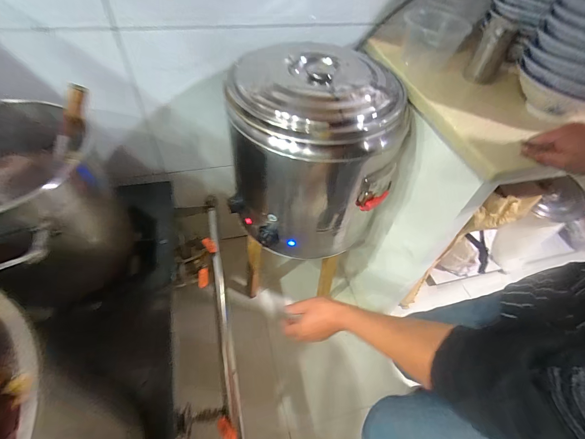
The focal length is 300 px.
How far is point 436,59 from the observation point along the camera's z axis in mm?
700

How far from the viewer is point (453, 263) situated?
1.13 meters

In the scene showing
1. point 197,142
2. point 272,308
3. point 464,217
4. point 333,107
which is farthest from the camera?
point 272,308

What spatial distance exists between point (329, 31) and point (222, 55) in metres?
0.27

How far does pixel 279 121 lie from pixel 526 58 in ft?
1.52

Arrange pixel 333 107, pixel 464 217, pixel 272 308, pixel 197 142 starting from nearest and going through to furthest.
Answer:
pixel 333 107 → pixel 464 217 → pixel 197 142 → pixel 272 308

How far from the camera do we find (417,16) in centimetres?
69.0

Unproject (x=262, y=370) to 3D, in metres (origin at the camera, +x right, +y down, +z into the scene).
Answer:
(-0.096, 0.478, 0.959)

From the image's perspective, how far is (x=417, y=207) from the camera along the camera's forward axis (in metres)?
0.68

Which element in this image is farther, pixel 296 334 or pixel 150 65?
pixel 150 65

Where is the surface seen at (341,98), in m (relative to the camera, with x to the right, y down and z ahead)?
(0.086, -0.211, 0.529)

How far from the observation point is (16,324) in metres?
0.28

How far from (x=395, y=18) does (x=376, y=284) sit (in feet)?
2.36

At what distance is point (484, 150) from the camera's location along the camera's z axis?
52.0 centimetres

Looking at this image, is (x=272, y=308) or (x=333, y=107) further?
(x=272, y=308)

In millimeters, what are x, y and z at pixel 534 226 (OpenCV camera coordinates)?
(898, 26, 1125)

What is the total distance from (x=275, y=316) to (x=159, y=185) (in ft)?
1.89

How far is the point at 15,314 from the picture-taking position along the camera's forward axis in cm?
28.4

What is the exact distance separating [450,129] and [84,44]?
2.444 ft

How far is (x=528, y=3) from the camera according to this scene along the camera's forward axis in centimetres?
61.0

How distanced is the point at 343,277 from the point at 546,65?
85.0 cm

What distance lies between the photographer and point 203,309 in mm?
1007

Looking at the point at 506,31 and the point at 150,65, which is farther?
the point at 150,65
